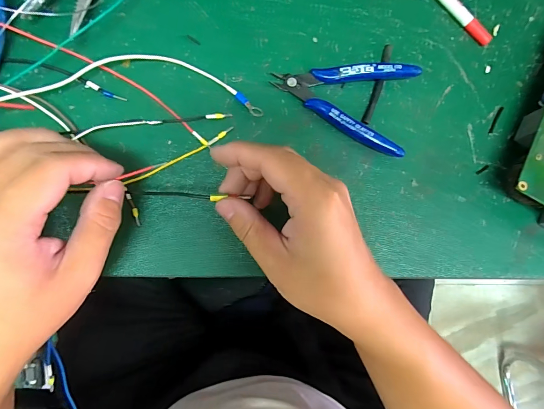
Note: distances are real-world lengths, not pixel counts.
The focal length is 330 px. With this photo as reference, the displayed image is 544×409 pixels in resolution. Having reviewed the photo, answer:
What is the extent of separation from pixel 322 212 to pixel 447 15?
25.6 centimetres

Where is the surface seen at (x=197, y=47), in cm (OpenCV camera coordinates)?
(-6.3, -13.2, 27.8)

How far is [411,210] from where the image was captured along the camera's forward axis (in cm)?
28.3

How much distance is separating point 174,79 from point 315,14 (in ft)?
0.448

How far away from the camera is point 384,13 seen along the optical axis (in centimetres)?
30.0

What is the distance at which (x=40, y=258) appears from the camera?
16.9cm

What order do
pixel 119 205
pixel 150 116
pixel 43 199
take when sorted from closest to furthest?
pixel 43 199 < pixel 119 205 < pixel 150 116

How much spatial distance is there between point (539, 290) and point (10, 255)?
1427 mm

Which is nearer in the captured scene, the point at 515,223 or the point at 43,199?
the point at 43,199

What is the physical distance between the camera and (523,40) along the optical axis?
0.314 m

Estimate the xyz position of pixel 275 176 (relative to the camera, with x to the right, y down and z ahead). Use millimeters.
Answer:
(2, -16, 192)

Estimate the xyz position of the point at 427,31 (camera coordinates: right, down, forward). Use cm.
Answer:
(14.3, -15.9, 30.4)

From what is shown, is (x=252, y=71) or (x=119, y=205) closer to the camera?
(x=119, y=205)

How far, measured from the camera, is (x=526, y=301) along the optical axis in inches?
44.22

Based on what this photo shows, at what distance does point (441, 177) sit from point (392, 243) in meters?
0.074

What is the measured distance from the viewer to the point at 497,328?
1127 millimetres

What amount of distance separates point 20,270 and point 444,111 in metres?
0.330

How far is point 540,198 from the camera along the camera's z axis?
259mm

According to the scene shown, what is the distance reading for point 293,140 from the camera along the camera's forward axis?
27.7 cm

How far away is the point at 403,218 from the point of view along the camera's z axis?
0.283 meters

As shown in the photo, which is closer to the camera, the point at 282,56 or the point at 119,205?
the point at 119,205

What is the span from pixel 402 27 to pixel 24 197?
31.8cm

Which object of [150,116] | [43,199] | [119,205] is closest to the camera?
[43,199]
